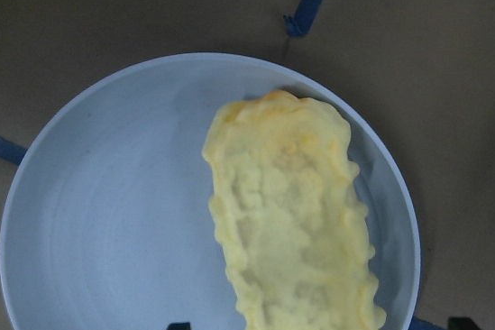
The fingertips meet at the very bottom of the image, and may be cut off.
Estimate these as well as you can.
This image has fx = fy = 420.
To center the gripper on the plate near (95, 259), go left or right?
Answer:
left
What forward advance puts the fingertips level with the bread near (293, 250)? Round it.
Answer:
~2 cm
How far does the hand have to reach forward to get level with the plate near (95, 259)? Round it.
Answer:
~6 cm
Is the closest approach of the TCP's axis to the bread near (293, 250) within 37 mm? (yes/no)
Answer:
yes
